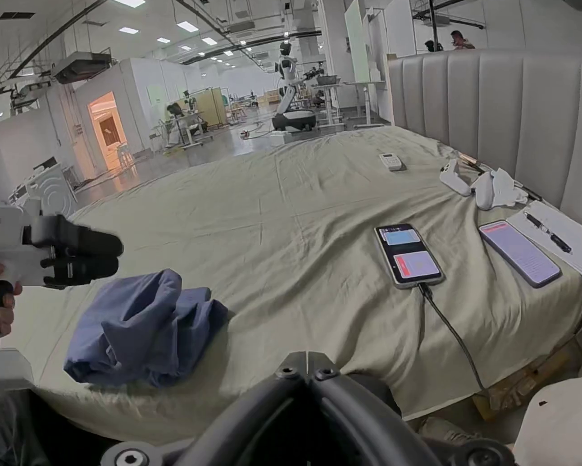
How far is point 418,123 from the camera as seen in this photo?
91.8 cm

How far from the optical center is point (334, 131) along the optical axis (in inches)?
145.86

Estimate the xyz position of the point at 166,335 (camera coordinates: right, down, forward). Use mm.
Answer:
(-152, 120, 270)

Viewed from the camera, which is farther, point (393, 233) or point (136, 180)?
point (136, 180)

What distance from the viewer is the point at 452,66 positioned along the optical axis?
23.41 inches

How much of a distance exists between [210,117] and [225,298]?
754.9 cm

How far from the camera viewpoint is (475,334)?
232mm

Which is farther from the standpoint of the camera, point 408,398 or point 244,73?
point 244,73

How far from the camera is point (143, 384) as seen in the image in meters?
0.25

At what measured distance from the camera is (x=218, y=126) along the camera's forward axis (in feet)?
22.51

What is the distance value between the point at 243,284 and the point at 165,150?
695.2 centimetres

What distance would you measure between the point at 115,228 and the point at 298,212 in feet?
2.10

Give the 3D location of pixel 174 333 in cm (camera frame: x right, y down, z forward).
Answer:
(-14.1, 11.7, 27.1)

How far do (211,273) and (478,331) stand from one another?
1.347 ft

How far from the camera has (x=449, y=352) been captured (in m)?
0.23

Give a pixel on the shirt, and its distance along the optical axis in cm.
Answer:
[142,325], 25.3 cm

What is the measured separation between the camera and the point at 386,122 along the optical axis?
142.52 inches

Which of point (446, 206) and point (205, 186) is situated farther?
point (205, 186)
